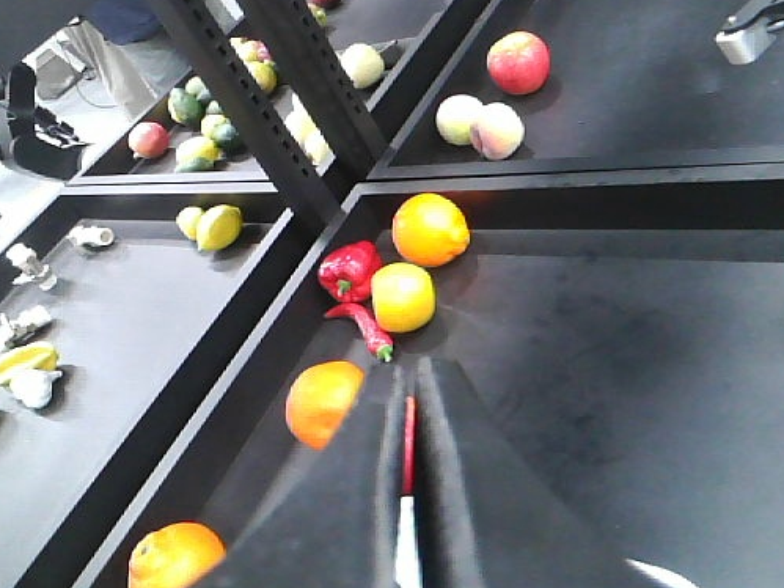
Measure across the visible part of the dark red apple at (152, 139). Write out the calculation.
True span ≈ 8.1 cm
Edges: (128, 139), (168, 139)
Span in the image = 168 − 128 = 40 px
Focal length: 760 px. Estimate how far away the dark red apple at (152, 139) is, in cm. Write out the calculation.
Depth = focal length × true span / span in the image = 760 × 8.1 / 40 = 153.9 cm
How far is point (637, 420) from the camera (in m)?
0.699
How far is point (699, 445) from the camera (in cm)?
65.6
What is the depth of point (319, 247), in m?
1.010
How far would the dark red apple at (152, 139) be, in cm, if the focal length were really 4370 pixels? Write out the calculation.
Depth = focal length × true span / span in the image = 4370 × 8.1 / 40 = 884.9 cm
